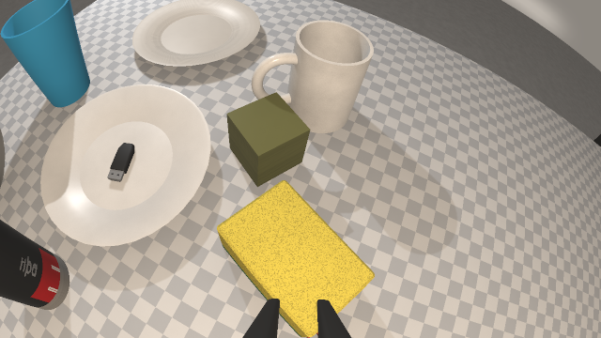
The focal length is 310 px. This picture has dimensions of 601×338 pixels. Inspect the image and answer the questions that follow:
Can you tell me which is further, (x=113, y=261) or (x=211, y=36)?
(x=211, y=36)

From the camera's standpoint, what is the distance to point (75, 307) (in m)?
0.176

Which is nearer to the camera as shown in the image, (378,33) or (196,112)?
(196,112)

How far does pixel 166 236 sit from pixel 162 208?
0.022 m

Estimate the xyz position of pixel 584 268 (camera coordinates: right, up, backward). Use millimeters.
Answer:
(351, -123, -250)

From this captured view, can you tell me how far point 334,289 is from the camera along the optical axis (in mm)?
180

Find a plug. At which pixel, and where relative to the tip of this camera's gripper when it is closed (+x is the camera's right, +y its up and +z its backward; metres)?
[121,161], offset (-0.154, 0.061, -0.117)

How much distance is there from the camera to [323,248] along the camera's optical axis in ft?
0.636

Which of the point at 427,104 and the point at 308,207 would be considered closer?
the point at 308,207

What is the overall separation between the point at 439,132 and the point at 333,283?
0.731ft

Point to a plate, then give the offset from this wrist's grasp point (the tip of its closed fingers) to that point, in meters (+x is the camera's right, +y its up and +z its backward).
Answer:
(148, 176), offset (-0.128, 0.048, -0.122)

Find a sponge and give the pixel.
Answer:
(293,256)

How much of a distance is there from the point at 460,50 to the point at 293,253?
2493mm

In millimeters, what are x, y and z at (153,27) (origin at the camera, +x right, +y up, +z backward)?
(-192, 184, -340)

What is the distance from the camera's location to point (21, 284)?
0.129 metres

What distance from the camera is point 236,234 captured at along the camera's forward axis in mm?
191

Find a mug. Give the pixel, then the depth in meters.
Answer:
(318, 78), 0.236 meters

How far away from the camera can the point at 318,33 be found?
0.263m

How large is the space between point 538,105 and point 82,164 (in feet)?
2.062

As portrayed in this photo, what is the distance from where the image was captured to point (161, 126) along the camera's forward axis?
0.267 m

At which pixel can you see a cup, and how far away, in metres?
(49,49), 0.205 metres

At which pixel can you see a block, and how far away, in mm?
(267, 137), 224 mm

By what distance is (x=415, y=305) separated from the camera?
21.7 cm
